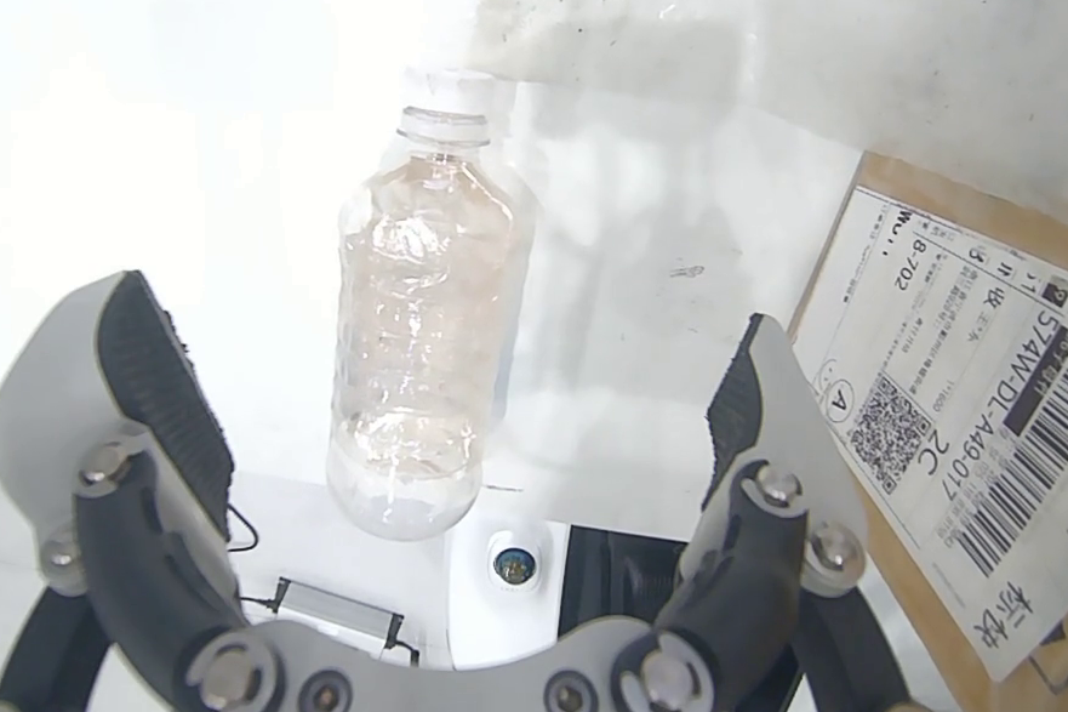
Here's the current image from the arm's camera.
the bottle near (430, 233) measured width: 63 mm
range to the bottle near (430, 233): 187 mm
